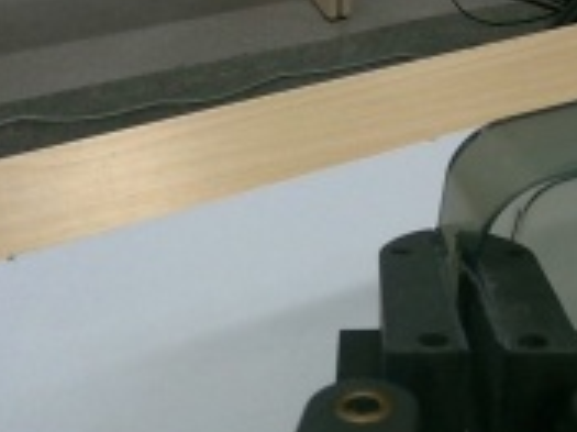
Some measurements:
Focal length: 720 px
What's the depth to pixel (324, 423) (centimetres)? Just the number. 6.7
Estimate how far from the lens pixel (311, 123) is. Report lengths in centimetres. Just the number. 44.1
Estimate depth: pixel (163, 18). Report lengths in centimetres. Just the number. 160.8
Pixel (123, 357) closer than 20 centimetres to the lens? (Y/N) N
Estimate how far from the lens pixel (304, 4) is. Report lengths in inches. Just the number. 64.3
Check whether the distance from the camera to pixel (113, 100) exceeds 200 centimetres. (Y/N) N
